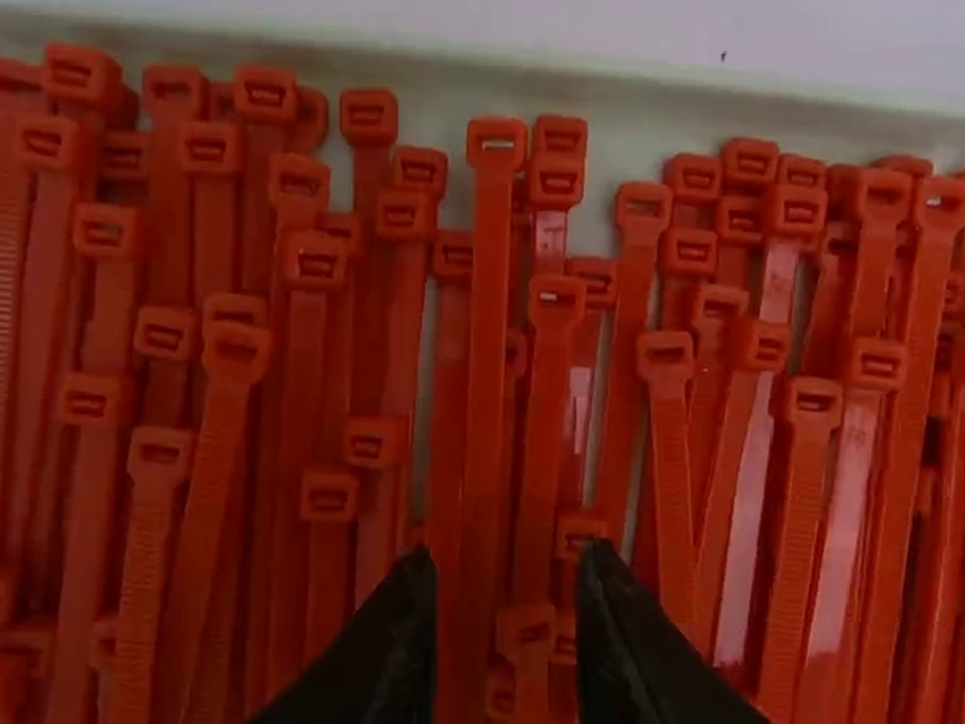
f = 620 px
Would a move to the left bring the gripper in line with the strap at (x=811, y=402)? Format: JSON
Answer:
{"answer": false}
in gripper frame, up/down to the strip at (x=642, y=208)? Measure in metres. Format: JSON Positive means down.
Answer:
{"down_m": -0.047}
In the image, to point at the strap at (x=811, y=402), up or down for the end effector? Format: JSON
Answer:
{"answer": "up"}
